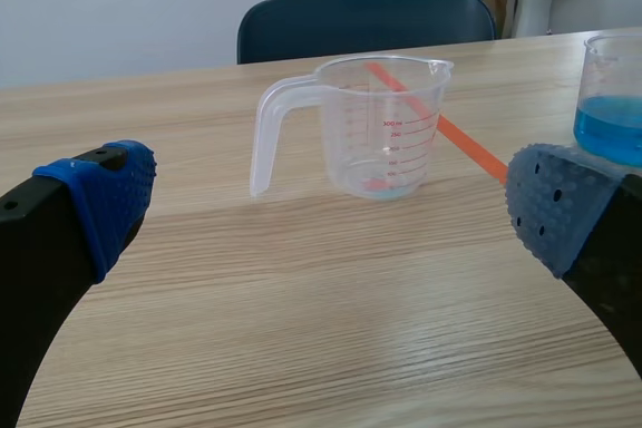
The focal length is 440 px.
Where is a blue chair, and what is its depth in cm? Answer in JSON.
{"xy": [362, 22], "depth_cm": 76.3}
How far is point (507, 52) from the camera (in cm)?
65.4
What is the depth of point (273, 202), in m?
0.330
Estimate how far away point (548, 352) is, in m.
0.202
